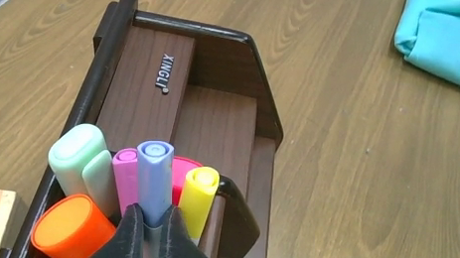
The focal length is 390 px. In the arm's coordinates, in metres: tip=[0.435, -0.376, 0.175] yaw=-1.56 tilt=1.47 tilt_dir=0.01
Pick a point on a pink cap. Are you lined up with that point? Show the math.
Pink cap: pixel (182, 165)
Spot straight below the gripper: (157, 216)
Gap right in the picture ≈ 0.009 m
Gap up in the picture ≈ 0.021 m
Picture right, in the arm's axes = (cos(yaw), sin(yaw)) = (cos(-1.56), sin(-1.56)) = (0.011, -1.000)
Picture up, in the arm's axes = (-sin(yaw), cos(yaw)) = (1.000, 0.011)
Move = gap right · picture right + gap up · picture up = 0.009 · (0.011, -1.000) + 0.021 · (1.000, 0.011) = (0.021, -0.009) m
Target = tip + move = (0.435, -0.376) + (0.021, -0.009) = (0.456, -0.385) m
Length of the move = √(0.021² + (-0.009)²) = 0.023 m
Lined up (within 0.02 m)? 0.023 ≥ 0.02, so no
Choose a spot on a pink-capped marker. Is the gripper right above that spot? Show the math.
Pink-capped marker: pixel (124, 162)
Spot straight below the gripper: (157, 216)
Gap right in the picture ≈ -0.012 m
Gap up in the picture ≈ 0.012 m
Picture right, in the arm's axes = (cos(yaw), sin(yaw)) = (cos(-1.56), sin(-1.56)) = (0.011, -1.000)
Picture up, in the arm's axes = (-sin(yaw), cos(yaw)) = (1.000, 0.011)
Move = gap right · picture right + gap up · picture up = -0.012 · (0.011, -1.000) + 0.012 · (1.000, 0.011) = (0.012, 0.012) m
Target = tip + move = (0.435, -0.376) + (0.012, 0.012) = (0.447, -0.364) m
Length of the move = √(0.012² + 0.012²) = 0.017 m
Lined up (within 0.02 m)? 0.017 < 0.02, so yes
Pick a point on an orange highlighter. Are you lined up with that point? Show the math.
Orange highlighter: pixel (74, 229)
Spot straight below the gripper: (157, 216)
Gap right in the picture ≈ -0.030 m
Gap up in the picture ≈ -0.008 m
Picture right, in the arm's axes = (cos(yaw), sin(yaw)) = (cos(-1.56), sin(-1.56)) = (0.011, -1.000)
Picture up, in the arm's axes = (-sin(yaw), cos(yaw)) = (1.000, 0.011)
Move = gap right · picture right + gap up · picture up = -0.030 · (0.011, -1.000) + (-0.008) · (1.000, 0.011) = (-0.008, 0.030) m
Target = tip + move = (0.435, -0.376) + (-0.008, 0.030) = (0.427, -0.346) m
Length of the move = √((-0.008)² + 0.030²) = 0.031 m
Lined up (within 0.02 m)? 0.031 ≥ 0.02, so no
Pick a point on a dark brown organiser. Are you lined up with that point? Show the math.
Dark brown organiser: pixel (210, 105)
Spot straight below the gripper: (157, 216)
Gap right in the picture ≈ 0.032 m
Gap up in the picture ≈ 0.111 m
Picture right, in the arm's axes = (cos(yaw), sin(yaw)) = (cos(-1.56), sin(-1.56)) = (0.011, -1.000)
Picture up, in the arm's axes = (-sin(yaw), cos(yaw)) = (1.000, 0.011)
Move = gap right · picture right + gap up · picture up = 0.032 · (0.011, -1.000) + 0.111 · (1.000, 0.011) = (0.111, -0.031) m
Target = tip + move = (0.435, -0.376) + (0.111, -0.031) = (0.546, -0.407) m
Length of the move = √(0.111² + (-0.031)²) = 0.115 m
Lined up (within 0.02 m)? 0.115 ≥ 0.02, so no
